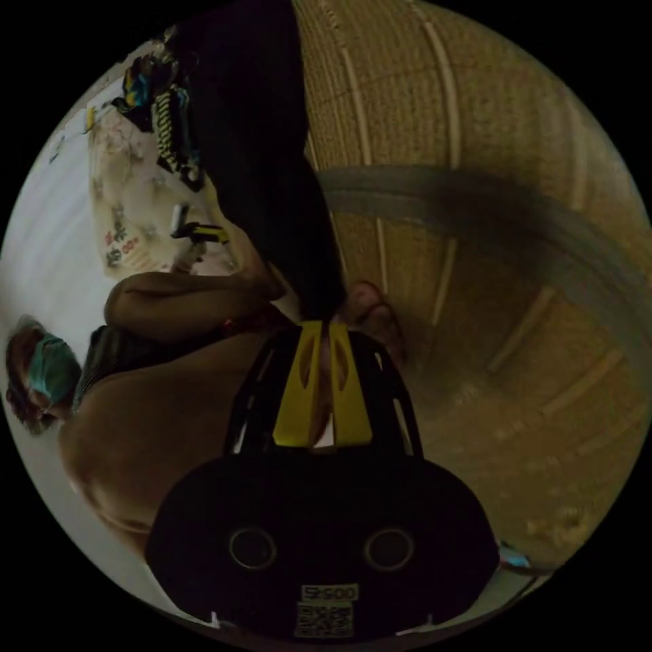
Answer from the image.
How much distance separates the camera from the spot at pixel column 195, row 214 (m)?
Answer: 0.893 m.
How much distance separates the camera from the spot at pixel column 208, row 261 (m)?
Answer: 1.139 m.
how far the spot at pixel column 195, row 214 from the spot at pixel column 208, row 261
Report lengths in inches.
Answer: 13.2 in.
